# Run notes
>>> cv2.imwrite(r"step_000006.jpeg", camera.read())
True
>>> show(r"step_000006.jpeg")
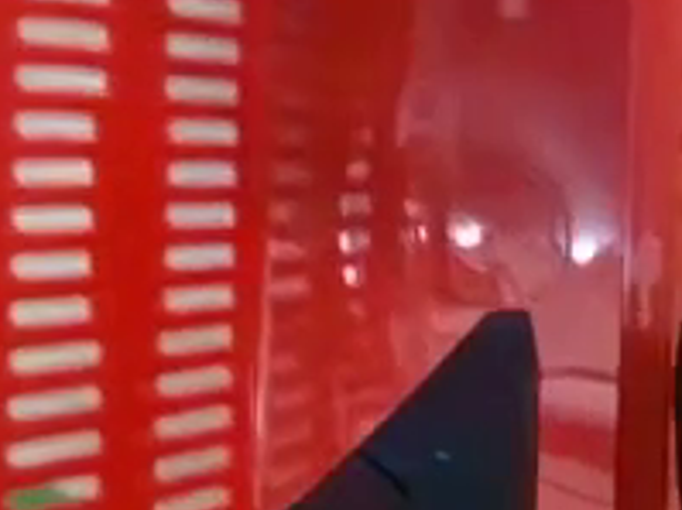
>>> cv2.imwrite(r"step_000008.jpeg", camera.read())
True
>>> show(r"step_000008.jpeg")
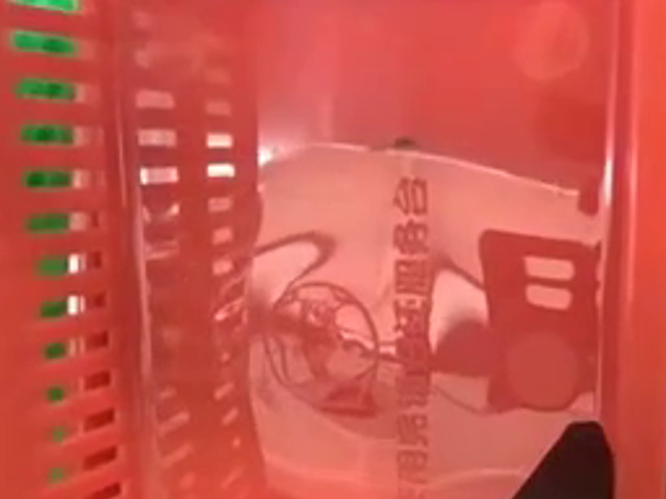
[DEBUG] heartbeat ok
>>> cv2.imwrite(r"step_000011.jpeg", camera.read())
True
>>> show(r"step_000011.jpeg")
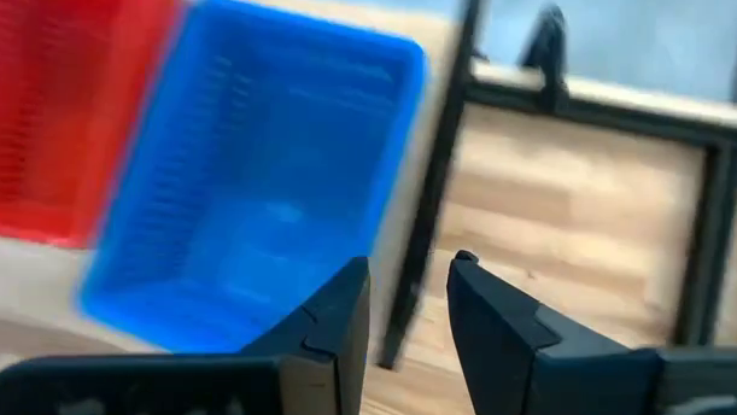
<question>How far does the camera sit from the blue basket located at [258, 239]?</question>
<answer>The camera is 21.7 cm from the blue basket located at [258, 239].</answer>
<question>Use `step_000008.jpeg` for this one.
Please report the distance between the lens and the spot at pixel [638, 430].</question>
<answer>Close to 7.1 cm.</answer>
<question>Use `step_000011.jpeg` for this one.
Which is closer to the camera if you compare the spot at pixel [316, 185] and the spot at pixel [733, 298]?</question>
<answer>It's the spot at pixel [316, 185].</answer>
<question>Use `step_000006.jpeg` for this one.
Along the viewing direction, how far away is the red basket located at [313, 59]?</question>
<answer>Close to 19.8 cm.</answer>
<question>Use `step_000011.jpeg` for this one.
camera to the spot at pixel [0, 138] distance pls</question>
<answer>Looks like 24.0 cm.</answer>
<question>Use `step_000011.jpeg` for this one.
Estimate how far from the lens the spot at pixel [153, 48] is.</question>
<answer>Depth: 20.4 cm.</answer>
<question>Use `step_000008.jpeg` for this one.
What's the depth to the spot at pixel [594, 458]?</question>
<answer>Maybe 8.7 cm.</answer>
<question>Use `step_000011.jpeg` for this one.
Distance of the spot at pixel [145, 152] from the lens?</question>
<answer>Roughly 17.2 cm from the viewpoint.</answer>
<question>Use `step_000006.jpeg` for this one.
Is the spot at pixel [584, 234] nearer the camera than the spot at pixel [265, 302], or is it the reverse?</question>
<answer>I'd say the spot at pixel [584, 234].</answer>
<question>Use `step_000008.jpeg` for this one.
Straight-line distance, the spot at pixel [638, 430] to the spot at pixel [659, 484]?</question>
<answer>Somewhere around 0.6 cm.</answer>
